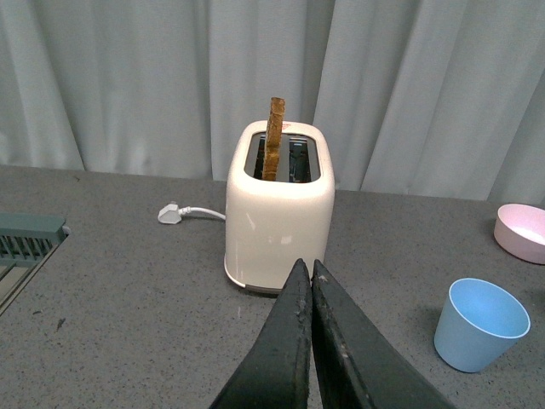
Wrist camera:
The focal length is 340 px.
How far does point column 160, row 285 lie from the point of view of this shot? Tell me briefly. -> Estimated at 46cm.
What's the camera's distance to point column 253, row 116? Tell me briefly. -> About 63cm.
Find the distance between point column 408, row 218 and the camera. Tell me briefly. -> It's roughly 63cm from the lens.
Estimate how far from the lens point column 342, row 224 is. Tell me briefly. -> That's 60cm.
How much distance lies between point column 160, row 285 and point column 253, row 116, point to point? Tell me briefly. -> Close to 34cm.
